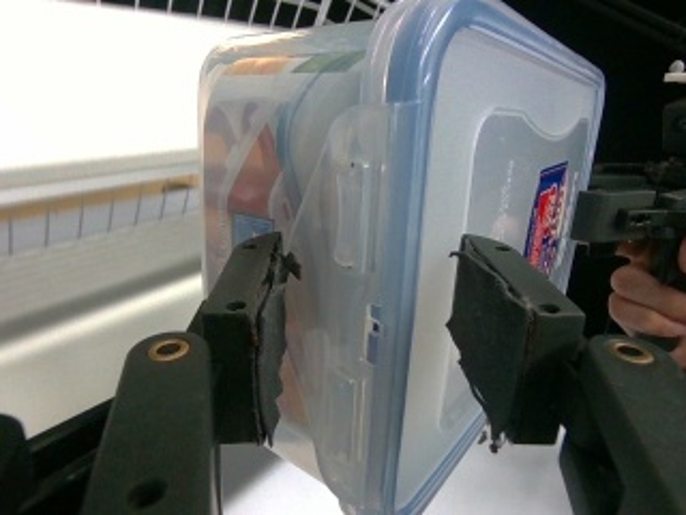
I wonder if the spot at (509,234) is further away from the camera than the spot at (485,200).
yes
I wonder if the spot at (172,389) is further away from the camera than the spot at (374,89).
no
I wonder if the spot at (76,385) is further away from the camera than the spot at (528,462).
no
